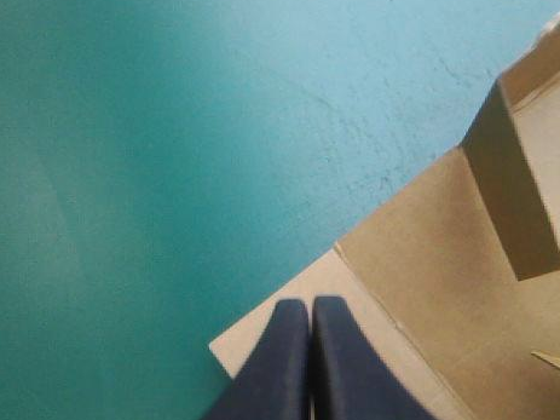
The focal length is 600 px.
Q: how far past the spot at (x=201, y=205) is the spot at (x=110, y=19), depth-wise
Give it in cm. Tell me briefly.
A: Around 7.1 cm, I think.
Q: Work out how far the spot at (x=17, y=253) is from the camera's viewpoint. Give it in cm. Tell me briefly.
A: About 45.9 cm from the camera.
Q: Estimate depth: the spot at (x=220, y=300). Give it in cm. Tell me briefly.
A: Its depth is about 42.3 cm.
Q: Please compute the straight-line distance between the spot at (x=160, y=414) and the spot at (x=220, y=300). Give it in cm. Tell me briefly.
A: It comes to 8.2 cm.
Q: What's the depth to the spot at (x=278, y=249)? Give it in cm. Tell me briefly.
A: Maybe 42.9 cm.
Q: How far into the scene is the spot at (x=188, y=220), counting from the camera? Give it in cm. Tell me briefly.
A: It's about 44.7 cm away.
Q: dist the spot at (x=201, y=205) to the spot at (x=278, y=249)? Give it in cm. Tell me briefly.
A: Straight line: 7.0 cm.
